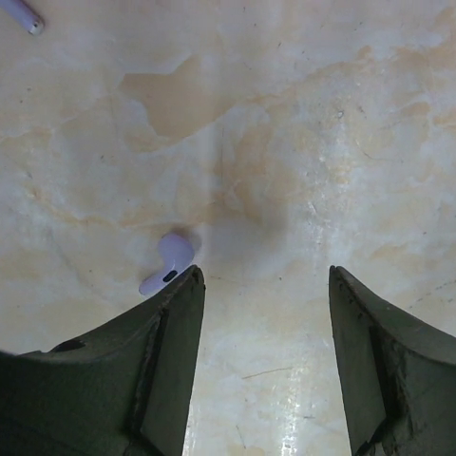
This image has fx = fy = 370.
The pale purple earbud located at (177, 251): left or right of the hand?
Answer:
Left
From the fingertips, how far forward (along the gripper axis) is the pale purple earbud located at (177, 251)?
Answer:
16mm
